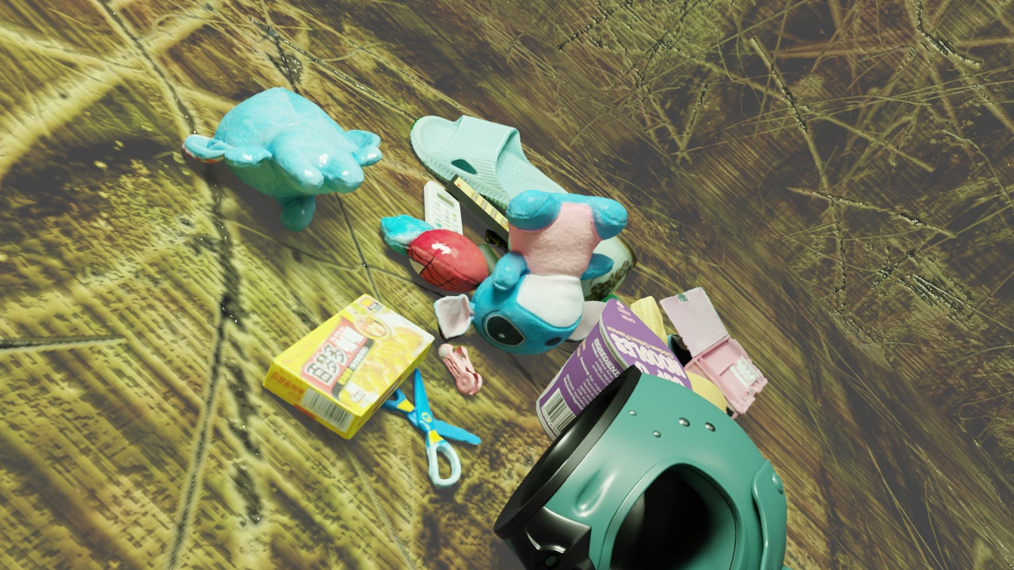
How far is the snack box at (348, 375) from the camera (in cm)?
57.5
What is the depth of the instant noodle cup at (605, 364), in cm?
73.7
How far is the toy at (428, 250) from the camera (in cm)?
77.9
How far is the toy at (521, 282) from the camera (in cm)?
74.0
